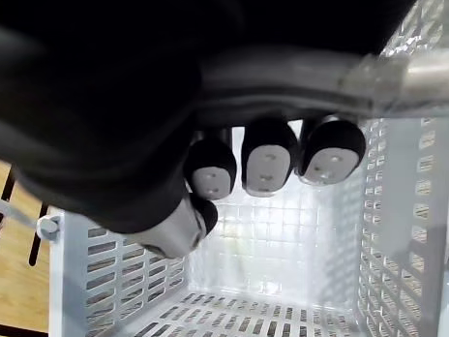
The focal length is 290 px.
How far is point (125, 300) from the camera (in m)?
0.304
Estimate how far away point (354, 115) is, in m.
0.069
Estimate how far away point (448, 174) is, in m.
0.152
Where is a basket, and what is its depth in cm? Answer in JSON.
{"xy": [317, 311], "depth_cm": 33.2}
